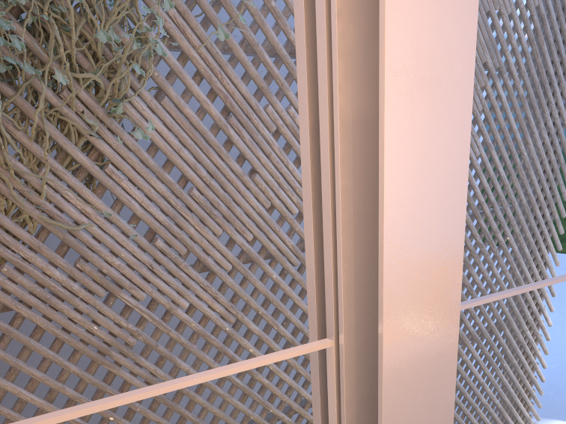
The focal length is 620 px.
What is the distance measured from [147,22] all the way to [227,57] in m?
1.69

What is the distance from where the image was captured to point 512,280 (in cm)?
411

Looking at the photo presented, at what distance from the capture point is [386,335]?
30.9 inches

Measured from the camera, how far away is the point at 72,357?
2194 mm

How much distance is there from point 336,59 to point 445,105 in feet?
0.45

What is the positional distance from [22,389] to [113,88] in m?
1.02

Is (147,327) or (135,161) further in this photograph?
(147,327)

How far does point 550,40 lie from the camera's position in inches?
162

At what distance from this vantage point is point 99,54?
7.27 feet

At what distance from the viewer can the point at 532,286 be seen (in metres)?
1.13

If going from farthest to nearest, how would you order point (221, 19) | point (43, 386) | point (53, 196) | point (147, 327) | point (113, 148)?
point (221, 19) → point (147, 327) → point (43, 386) → point (113, 148) → point (53, 196)

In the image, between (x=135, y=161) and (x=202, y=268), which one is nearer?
(x=135, y=161)

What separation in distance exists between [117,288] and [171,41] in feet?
2.85

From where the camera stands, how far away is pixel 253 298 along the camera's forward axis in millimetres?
2737

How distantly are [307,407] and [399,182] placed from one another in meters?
2.40

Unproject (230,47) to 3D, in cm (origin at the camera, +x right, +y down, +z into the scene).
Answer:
(-19, -56, 259)

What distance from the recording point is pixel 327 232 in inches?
33.6

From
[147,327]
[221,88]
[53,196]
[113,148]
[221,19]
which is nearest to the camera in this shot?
[53,196]

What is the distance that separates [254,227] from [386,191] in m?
1.90

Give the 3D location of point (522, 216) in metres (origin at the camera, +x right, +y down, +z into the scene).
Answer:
(1.52, 0.03, 4.10)

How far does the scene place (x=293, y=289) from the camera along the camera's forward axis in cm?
289

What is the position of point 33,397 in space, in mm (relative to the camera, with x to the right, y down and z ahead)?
(-847, 601, 2031)
